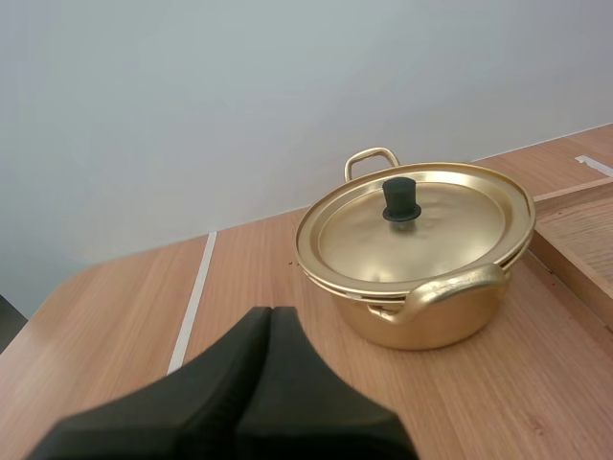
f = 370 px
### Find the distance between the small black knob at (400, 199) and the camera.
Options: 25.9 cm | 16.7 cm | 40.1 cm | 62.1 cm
25.9 cm

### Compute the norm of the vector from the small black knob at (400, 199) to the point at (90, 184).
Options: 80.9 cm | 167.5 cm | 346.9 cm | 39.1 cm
39.1 cm

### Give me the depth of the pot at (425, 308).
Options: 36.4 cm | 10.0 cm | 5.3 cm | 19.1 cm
19.1 cm

